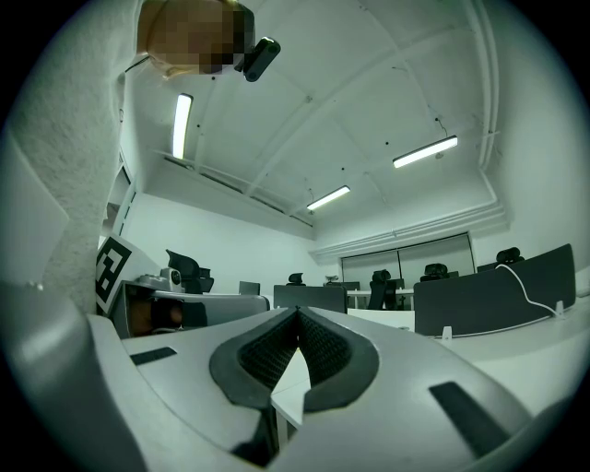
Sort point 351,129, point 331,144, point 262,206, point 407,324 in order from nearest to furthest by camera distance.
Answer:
point 407,324 < point 351,129 < point 331,144 < point 262,206

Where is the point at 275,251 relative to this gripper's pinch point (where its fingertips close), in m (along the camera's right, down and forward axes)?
(-0.633, 0.335, 3.777)

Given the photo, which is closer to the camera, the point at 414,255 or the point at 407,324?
the point at 407,324

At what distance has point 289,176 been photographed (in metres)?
3.325

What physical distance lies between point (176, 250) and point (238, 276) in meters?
1.470

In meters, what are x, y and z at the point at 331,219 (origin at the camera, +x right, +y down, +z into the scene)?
(1.153, -0.606, 4.693)

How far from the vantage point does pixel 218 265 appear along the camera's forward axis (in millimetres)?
2845

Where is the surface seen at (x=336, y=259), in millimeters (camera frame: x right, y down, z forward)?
(1298, 733, 4505)

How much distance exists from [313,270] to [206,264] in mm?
3233

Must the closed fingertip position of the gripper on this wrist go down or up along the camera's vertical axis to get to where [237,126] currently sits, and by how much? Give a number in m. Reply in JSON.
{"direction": "up", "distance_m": 2.110}

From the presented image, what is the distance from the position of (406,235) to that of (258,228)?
3.783 metres

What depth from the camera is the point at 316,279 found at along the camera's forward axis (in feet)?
14.984

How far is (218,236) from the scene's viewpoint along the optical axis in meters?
3.007

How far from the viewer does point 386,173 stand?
108.10 inches

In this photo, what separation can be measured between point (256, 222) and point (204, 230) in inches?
54.89

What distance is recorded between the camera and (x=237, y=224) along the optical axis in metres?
3.404

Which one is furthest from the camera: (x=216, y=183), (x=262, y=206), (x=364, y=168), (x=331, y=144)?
(x=262, y=206)

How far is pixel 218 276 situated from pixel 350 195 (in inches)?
154.13

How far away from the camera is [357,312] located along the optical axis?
3.827 ft

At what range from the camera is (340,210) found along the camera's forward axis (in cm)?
443.6

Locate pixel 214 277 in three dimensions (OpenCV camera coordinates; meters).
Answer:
(-1.810, 0.878, 2.698)

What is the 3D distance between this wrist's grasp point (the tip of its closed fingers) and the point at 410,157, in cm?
278.7

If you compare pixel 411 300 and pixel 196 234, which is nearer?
pixel 411 300

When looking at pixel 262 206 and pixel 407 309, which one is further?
pixel 262 206

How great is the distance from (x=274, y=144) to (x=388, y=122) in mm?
2152

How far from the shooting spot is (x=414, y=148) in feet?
6.755

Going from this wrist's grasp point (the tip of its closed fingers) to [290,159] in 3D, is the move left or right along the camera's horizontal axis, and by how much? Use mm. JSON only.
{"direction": "left", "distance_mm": 147}
